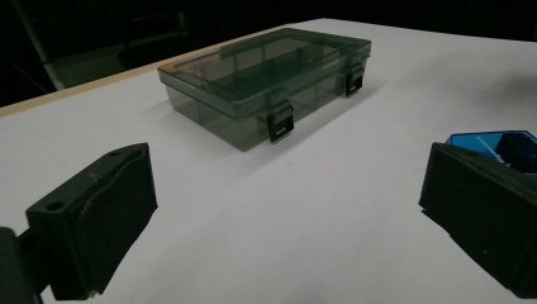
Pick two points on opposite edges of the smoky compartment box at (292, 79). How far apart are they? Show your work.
Physical size ~ 21.4 cm
Endpoints: (184, 114), (369, 56)
Size in the image = sqrt((369 - 184)**2 + (114 - 56)**2) = 194 px
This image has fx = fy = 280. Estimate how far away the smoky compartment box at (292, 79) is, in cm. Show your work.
Distance from the camera = focal length * physical size / size in the image = 280 * 21.4 / 194 = 30.9 cm
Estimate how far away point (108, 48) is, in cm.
149.5
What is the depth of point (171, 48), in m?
1.23
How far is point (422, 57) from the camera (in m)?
0.40
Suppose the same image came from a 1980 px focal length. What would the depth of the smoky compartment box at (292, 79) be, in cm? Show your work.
Distance from the camera = focal length * physical size / size in the image = 1980 * 21.4 / 194 = 218.4 cm
